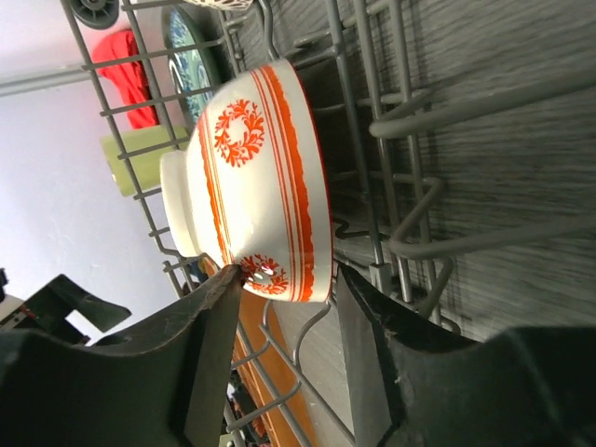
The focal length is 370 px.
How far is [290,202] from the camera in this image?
125mm

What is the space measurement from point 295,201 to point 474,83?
0.207 ft

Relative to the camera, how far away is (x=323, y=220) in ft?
0.421

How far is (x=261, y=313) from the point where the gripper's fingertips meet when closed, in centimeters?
29.0

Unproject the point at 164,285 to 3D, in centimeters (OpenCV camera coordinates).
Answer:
(-34.8, 15.6, 98.7)

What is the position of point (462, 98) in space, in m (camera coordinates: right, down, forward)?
(0.048, -0.037, 0.103)

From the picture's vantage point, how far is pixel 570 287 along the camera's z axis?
0.095m

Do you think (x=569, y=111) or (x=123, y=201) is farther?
(x=123, y=201)

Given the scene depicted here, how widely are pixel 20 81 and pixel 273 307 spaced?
779 millimetres

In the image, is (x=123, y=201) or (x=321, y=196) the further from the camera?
(x=123, y=201)

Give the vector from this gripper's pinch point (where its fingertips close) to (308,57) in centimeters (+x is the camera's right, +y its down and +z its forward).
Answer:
(0.9, -9.6, 1.8)

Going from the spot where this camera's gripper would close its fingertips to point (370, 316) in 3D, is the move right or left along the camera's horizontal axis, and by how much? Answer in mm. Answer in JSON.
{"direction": "right", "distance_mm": 21}

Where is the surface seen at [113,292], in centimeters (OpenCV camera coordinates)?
(-46.3, 16.8, 93.7)

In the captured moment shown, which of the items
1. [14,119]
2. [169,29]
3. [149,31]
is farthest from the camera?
[14,119]

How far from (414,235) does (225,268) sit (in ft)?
0.242

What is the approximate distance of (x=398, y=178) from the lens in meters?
0.137

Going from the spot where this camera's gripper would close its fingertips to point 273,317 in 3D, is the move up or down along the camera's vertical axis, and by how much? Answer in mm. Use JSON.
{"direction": "down", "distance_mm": 88}

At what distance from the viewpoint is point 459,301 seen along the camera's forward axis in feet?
0.444

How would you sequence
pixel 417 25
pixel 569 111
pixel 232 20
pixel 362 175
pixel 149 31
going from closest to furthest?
1. pixel 569 111
2. pixel 417 25
3. pixel 362 175
4. pixel 232 20
5. pixel 149 31

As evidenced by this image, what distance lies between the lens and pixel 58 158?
838 millimetres

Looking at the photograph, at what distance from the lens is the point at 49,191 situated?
0.843 metres

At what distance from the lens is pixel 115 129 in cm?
24.3

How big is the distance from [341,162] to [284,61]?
2.19 inches

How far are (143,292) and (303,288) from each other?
3.043 feet

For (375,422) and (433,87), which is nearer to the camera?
(375,422)

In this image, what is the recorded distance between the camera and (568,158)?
0.275 feet

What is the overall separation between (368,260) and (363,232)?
0.064ft
